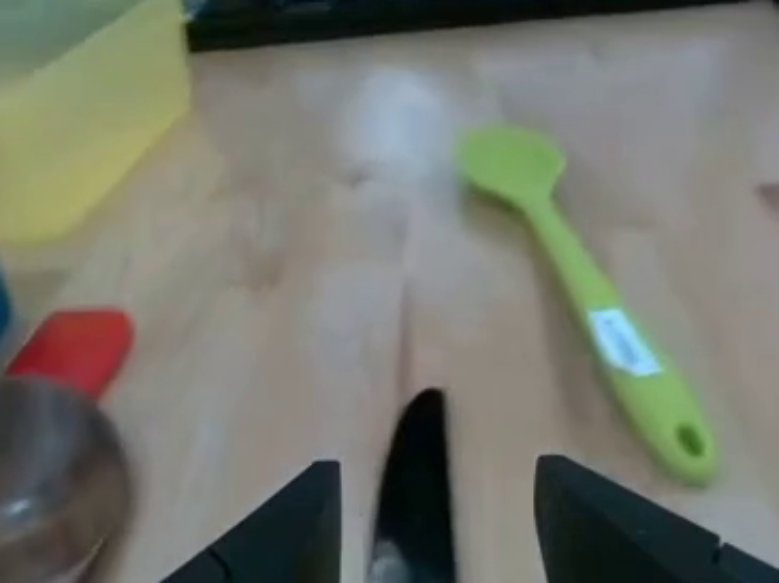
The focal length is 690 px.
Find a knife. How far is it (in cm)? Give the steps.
Location: (412, 577)
Opposite edges: (370, 563), (453, 563)
Size in pixels = 453 - 370 = 83 px
Actual size ≈ 2.0 cm
Depth = focal length · actual size / size in pixels = 690 · 2.0 / 83 = 16.6 cm
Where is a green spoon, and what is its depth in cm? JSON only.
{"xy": [513, 163], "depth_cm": 28.8}
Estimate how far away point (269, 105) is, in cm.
40.7
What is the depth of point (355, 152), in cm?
34.5
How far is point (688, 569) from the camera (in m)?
0.068
